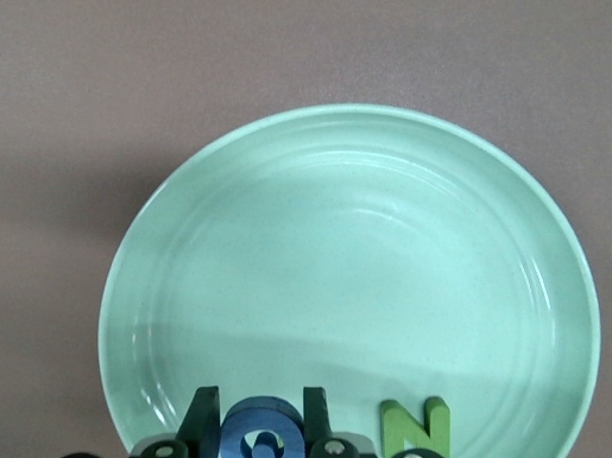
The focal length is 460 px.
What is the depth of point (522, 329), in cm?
19.6
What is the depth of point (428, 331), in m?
0.20
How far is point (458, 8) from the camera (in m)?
0.18
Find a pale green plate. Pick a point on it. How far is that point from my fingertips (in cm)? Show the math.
Where the fingertips would meet: at (260, 412), depth ≈ 16.4 cm
Pale green plate: at (363, 252), depth ≈ 19.6 cm
Forward = object depth − fingertip depth = 19.6 − 16.4 = 3.2 cm
Right of the fingertips ≈ 4.2 cm
Down from the fingertips ≈ -5.7 cm
Total distance = √(forward² + right² + down²) = √(3.2² + 4.2² + (-5.7)²) = 7.8 cm
